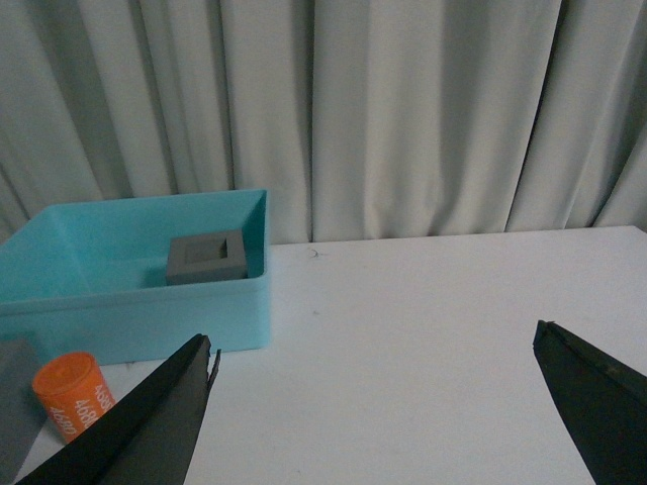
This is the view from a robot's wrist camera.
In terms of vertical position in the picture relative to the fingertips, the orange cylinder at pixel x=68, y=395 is further down.
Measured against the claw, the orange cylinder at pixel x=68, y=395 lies left.
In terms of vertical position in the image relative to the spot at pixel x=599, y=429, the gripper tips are further up.
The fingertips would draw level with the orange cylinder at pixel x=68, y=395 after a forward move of 14.1 cm.
